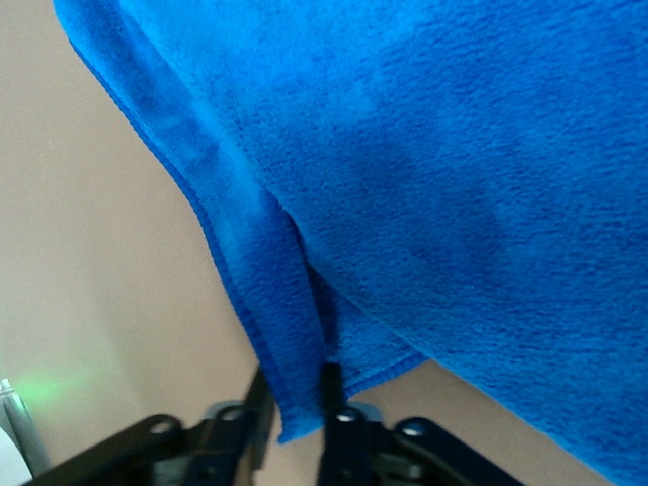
A straight line from the spot at pixel column 421, row 216 to the towel at pixel column 434, row 181 would be 12 millimetres long.
When the spot at pixel column 222, row 340 and the spot at pixel column 501, row 99 are compared by camera distance, the farther is the spot at pixel column 222, row 340.
The 3D distance between the spot at pixel column 104, row 97 and the spot at pixel column 222, row 340 comes to 151 millimetres.
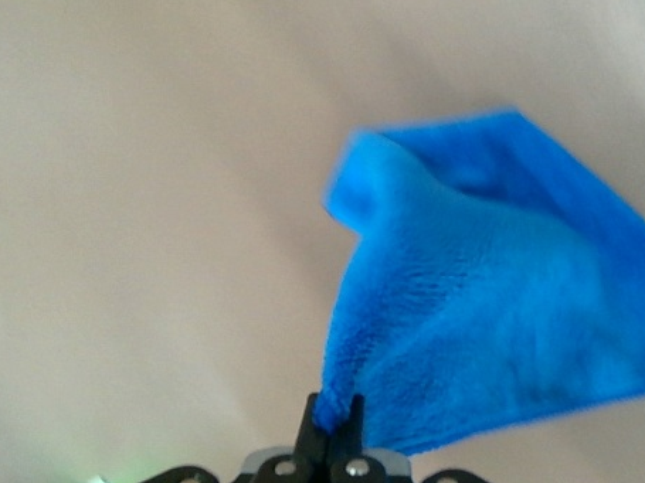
A straight line from the spot at pixel column 550, row 470 to the towel at pixel column 513, row 296 would be 208 millimetres long.
When the spot at pixel column 153, row 448 and the towel at pixel column 513, row 296 are compared by camera distance, the farther is the spot at pixel column 153, row 448.
The 3D distance between the spot at pixel column 404, row 207 and the spot at pixel column 254, row 135 comes to 211 millimetres.
